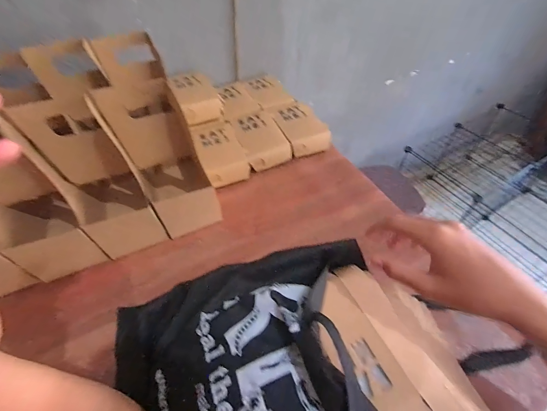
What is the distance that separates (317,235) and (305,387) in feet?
0.819

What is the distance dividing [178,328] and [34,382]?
0.177 m

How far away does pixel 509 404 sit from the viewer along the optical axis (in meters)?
0.294

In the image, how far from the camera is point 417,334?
0.318 meters

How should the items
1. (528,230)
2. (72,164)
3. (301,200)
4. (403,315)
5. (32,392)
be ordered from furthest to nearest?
(528,230)
(301,200)
(72,164)
(403,315)
(32,392)

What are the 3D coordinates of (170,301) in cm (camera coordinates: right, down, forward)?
(-13.4, 12.6, 35.4)

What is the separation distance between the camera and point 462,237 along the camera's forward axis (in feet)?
0.735

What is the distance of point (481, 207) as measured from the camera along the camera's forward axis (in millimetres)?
1317

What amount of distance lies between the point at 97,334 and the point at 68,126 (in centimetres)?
29.2

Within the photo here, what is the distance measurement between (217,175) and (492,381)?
503 millimetres

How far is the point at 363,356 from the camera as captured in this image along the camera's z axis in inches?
11.04

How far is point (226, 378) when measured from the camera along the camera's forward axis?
27.0cm

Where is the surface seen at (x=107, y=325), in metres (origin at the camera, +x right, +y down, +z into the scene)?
(-0.236, 0.171, 0.390)

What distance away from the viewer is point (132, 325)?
337mm

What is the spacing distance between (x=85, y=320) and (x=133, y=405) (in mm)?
201

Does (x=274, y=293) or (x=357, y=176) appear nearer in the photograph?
(x=274, y=293)

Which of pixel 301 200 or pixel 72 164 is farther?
pixel 301 200

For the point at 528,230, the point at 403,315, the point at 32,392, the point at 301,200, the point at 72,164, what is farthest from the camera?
the point at 528,230

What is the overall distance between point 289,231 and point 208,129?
29.2cm

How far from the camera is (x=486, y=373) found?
12.30 inches

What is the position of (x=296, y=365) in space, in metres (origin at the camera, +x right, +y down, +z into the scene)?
(0.024, 0.163, 0.272)

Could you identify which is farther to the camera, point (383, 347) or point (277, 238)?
point (277, 238)

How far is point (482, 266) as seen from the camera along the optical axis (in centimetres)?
20.8
